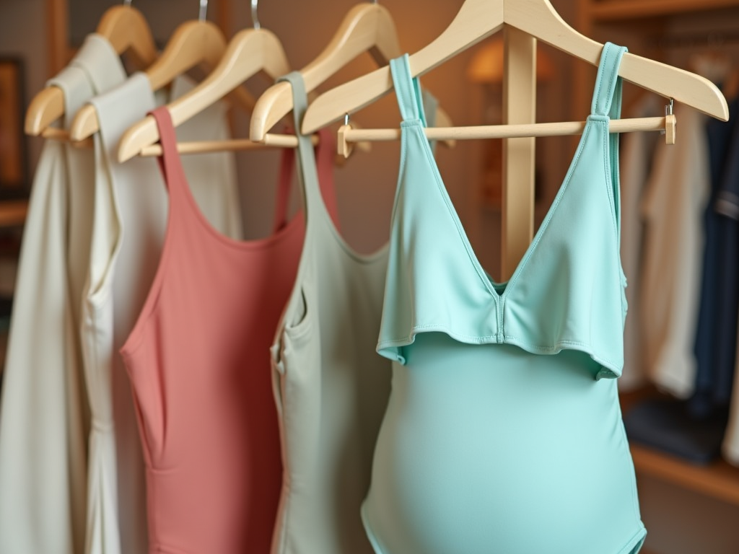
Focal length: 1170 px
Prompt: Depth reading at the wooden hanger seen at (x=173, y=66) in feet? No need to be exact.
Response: 5 ft.

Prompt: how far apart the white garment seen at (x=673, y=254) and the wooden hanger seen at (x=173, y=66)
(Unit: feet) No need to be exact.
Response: 3 ft.

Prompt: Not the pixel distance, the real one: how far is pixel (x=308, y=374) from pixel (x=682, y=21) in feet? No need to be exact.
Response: 4 ft.

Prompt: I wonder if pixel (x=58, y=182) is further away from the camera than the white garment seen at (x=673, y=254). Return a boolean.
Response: False

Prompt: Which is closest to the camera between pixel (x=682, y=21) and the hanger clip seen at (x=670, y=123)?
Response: The hanger clip seen at (x=670, y=123).

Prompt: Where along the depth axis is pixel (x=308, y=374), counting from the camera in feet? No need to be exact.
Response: 4 ft.

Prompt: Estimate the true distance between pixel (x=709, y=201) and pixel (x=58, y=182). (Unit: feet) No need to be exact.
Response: 3 ft.

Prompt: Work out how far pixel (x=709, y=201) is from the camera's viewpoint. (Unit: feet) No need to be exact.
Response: 6 ft.

